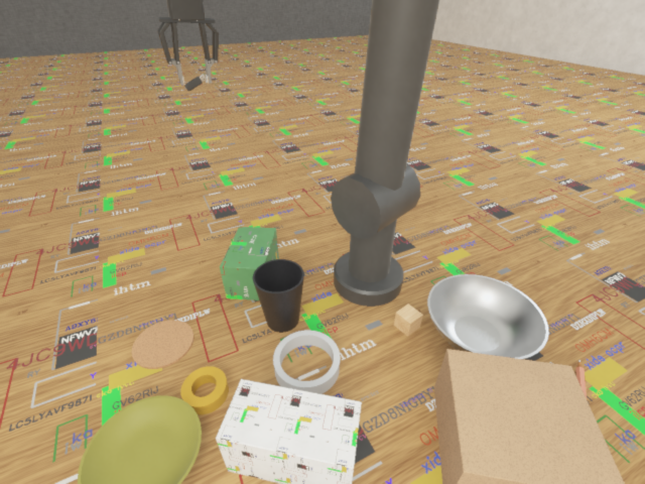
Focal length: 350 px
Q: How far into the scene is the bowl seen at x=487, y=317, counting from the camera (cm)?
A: Around 57.8 centimetres.
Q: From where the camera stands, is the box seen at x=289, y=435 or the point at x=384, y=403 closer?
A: The box seen at x=289, y=435.
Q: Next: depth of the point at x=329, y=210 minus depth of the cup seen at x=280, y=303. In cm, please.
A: Around 35.3 centimetres.
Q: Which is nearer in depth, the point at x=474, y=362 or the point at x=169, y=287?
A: The point at x=474, y=362.
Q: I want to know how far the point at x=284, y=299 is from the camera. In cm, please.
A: Around 50.5 centimetres.
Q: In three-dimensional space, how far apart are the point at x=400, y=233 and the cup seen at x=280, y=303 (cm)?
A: Around 37.5 centimetres.
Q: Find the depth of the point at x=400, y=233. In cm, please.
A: Around 78.1 centimetres.
